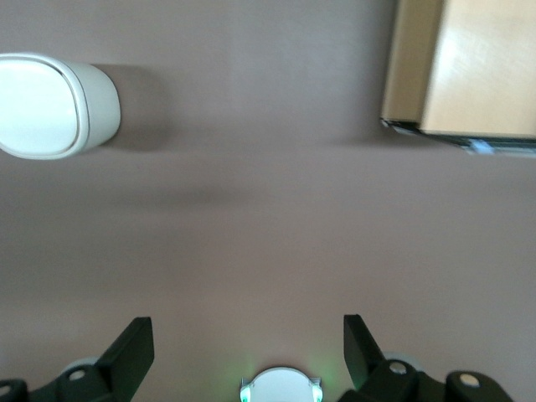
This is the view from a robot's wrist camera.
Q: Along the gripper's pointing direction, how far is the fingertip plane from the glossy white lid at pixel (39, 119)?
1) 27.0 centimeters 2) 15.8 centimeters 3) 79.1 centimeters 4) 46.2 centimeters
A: 1)
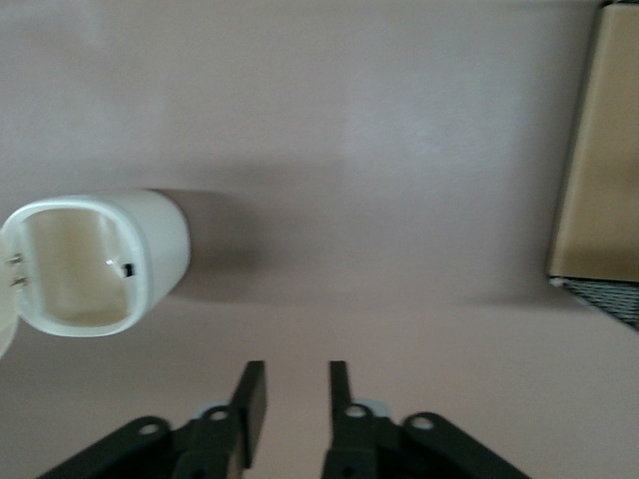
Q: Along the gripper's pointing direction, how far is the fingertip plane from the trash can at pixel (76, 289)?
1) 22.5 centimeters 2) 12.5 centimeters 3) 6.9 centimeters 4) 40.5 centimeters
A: 1)
